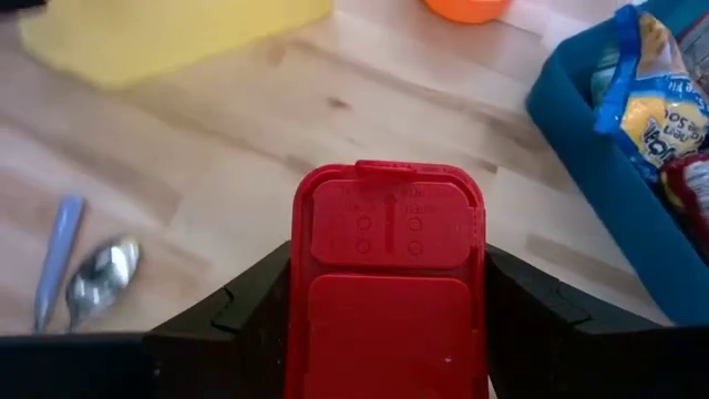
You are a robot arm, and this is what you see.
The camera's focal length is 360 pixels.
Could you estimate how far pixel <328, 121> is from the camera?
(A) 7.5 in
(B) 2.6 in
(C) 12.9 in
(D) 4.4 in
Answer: (C) 12.9 in
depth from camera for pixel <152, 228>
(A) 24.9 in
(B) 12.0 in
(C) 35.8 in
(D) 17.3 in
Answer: (B) 12.0 in
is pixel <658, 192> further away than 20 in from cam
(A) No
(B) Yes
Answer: (A) No
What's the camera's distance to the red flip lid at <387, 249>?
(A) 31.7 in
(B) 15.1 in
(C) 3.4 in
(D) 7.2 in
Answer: (C) 3.4 in
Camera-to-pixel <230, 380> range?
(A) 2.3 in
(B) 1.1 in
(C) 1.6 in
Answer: (A) 2.3 in
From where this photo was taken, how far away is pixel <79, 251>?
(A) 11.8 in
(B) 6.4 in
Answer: (A) 11.8 in
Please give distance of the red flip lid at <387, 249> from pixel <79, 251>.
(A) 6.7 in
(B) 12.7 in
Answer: (B) 12.7 in
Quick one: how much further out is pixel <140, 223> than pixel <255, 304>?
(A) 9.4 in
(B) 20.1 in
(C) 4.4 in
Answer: (A) 9.4 in
